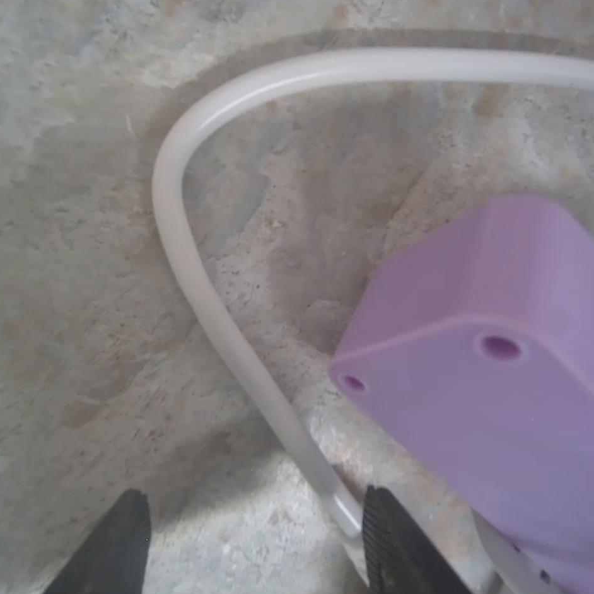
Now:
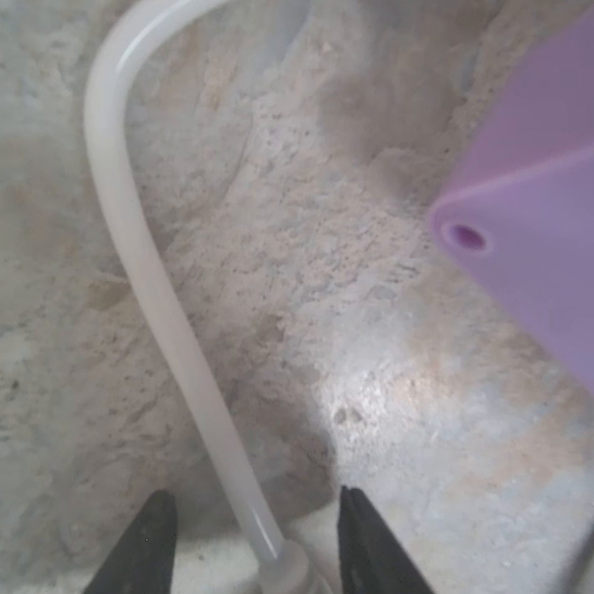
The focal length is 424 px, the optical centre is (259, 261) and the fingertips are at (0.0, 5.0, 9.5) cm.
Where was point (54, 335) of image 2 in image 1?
[27, 450]
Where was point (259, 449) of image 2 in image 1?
[203, 550]
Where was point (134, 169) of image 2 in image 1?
[115, 310]
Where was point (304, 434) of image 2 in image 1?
[242, 536]
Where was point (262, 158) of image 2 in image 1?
[221, 304]
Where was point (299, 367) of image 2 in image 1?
[242, 476]
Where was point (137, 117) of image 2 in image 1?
[122, 269]
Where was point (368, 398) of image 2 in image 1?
[298, 502]
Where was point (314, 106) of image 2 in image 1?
[265, 267]
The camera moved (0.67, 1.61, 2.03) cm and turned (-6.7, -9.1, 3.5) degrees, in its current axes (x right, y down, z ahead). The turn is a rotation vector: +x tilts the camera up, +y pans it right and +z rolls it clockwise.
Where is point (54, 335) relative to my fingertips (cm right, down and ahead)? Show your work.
In image 1: (27, 450)
Lens distortion: small
Corrected for the turn = (27, 450) rotated by (6.7, 9.1, -3.5) degrees = (125, 393)
Parallax in x = 125 - 54 = 71 px
Pixels from centre = 125 - 259 = -134 px
Depth = (focal length * move right - pixels from centre * move ahead) / parallax = (424 * 0.67 - (-134) * 2.03) / 71 = (284.08 - (-272.02)) / 71 = 556.1 / 71 = 7.8 cm
Right of the camera = (x - centre x) * depth / focal length = (54 - 259) * 7.8 / 424 = -3.8 cm
Down from the camera = (y - centre y) * depth / focal length = (335 - 261) * 7.8 / 424 = 1.4 cm
Offset = (right, down, depth) - fingertips = (-3.8, 1.4, 7.8) - (0.0, 5.0, 9.5) = (-3.8, -3.6, -1.7) cm
Is that point where the fingertips would close? no
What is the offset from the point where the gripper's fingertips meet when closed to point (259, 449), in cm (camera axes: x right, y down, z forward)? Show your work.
In image 1: (203, 550)
Lens distortion: small, but non-square pixels can throw off triangulation
Depth: about 9.2 cm
Right of the camera: about 0.0 cm
Down from the camera: about 3.8 cm
Offset = (right, down, depth) - fingertips = (0.0, 3.8, 9.2) - (0.0, 5.0, 9.5) = (0.0, -1.2, -0.3) cm
Is that point where the fingertips would close? maybe
